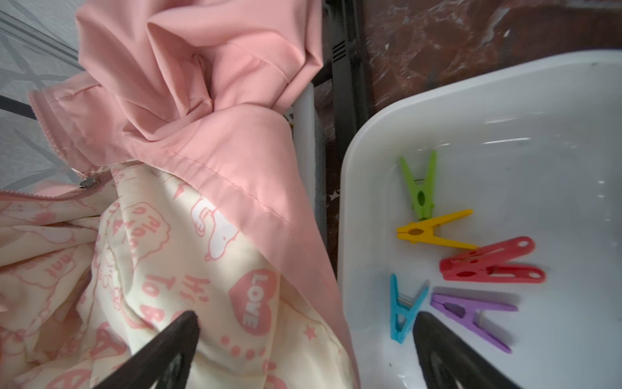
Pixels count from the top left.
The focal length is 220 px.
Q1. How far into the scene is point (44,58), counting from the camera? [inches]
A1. 23.4 inches

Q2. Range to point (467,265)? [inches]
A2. 6.1 inches

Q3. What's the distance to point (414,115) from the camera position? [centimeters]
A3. 16.0 centimeters

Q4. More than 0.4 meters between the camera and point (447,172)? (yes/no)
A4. no

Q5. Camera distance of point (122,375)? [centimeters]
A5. 6.2 centimeters

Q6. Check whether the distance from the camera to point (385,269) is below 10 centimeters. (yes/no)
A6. no

